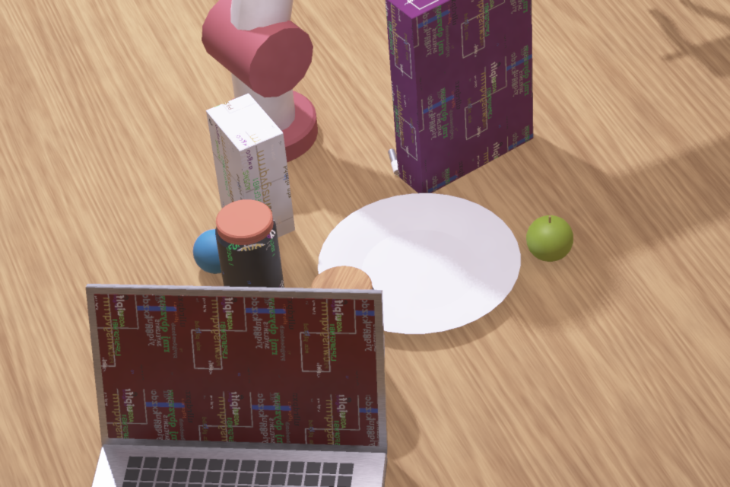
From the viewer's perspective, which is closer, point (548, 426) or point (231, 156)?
point (548, 426)

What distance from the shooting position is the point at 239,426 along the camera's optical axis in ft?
7.462

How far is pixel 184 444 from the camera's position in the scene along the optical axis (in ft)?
7.525

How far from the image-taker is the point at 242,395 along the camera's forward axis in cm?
225.6

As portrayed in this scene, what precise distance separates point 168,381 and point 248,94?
17.31 inches

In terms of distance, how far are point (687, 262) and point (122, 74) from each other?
2.883 feet

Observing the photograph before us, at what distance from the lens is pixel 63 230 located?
102.40 inches

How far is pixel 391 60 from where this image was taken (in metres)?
2.497

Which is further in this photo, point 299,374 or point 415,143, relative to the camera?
point 415,143

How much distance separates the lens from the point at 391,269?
2.500 meters

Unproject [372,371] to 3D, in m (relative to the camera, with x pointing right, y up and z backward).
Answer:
(0.009, -0.145, -2.224)

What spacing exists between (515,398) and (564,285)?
199 millimetres

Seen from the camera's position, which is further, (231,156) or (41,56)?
(41,56)

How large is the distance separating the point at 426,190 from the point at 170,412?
516 mm

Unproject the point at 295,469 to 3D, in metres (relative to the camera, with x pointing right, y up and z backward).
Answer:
(-0.080, -0.259, -2.257)

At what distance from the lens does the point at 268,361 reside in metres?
2.233

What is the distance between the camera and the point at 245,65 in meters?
2.548
